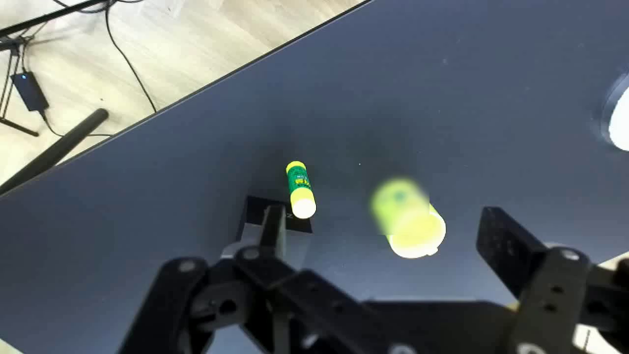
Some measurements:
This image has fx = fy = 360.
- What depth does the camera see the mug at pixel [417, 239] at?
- 0.515 m
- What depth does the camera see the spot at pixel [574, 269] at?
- 0.107 m
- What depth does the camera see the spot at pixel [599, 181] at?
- 0.667 m
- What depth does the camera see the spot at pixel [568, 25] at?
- 0.521 m
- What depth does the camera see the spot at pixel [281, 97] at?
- 0.507 m
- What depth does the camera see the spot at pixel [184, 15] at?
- 1.103 m
